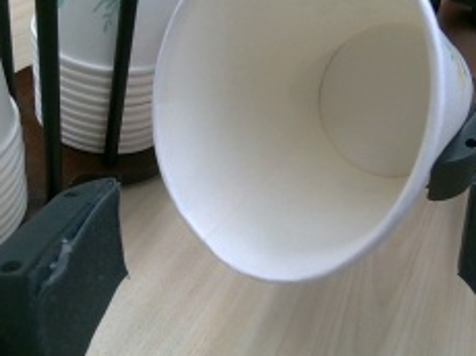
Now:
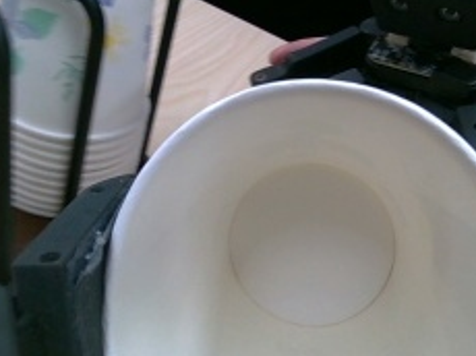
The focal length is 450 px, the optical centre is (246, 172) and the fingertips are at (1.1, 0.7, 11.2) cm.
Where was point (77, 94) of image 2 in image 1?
[116, 25]
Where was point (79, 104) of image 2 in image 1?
[118, 35]
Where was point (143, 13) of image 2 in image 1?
out of view
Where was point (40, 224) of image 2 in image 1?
[86, 159]
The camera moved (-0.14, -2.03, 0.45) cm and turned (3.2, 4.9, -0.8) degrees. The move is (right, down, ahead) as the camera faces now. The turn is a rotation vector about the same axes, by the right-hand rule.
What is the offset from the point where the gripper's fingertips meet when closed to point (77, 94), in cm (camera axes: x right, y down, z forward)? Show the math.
In image 1: (116, 25)
Lens distortion: small
With the camera's turn undone = (116, 25) rotated by (-3.2, -4.9, 0.8) degrees = (78, 47)
Parallax in y = 47 − 94 = -47 px
Pixels from centre = 47 − 172 = -125 px
Depth = (focal length × move down − pixels from centre × move ahead) ÷ parallax = (450 × (-2.03) − (-125) × 0.45) ÷ (-47) = (-913.5 − (-56.25)) ÷ (-47) = -857.25 ÷ (-47) = 18.2 cm
Right of the camera = (x − centre x) × depth ÷ focal length = (77 − 246) × 18.2 ÷ 450 = -6.8 cm
Down from the camera = (y − centre y) × depth ÷ focal length = (94 − 172) × 18.2 ÷ 450 = -3.2 cm
Offset = (right, down, depth) − fingertips = (-6.8, -3.2, 18.2) − (1.1, 0.7, 11.2) = (-7.9, -3.9, 7.0) cm
Would closing now pinch that exact spot? no
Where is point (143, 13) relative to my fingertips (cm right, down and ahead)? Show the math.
In image 1: out of view, so can't triangulate
Depth by eye ≈ 17.8 cm
Right of the camera = (x − centre x) × depth ÷ focal length = (143 − 246) × 17.8 ÷ 450 = -4.1 cm
Down from the camera = (y − centre y) × depth ÷ focal length = (13 − 172) × 17.8 ÷ 450 = -6.3 cm
Offset = (right, down, depth) − fingertips = (-4.1, -6.3, 17.8) − (1.1, 0.7, 11.2) = (-5.2, -7.0, 6.6) cm
Would closing now pinch that exact spot? no
